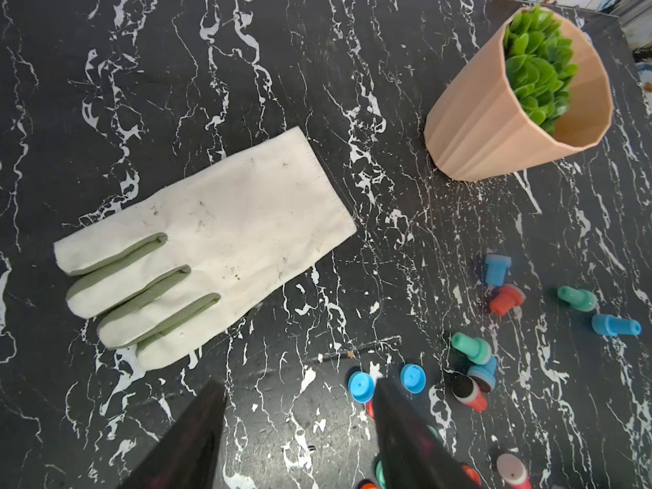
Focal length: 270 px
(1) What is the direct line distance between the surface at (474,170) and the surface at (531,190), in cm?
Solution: ~15.0 centimetres
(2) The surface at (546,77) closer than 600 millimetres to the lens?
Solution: yes
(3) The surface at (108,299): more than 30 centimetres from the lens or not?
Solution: no
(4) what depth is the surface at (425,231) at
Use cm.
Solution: ~34.5 centimetres
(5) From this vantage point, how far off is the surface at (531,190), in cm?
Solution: ~41.8 centimetres
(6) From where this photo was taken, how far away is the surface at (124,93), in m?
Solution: ~0.251 metres
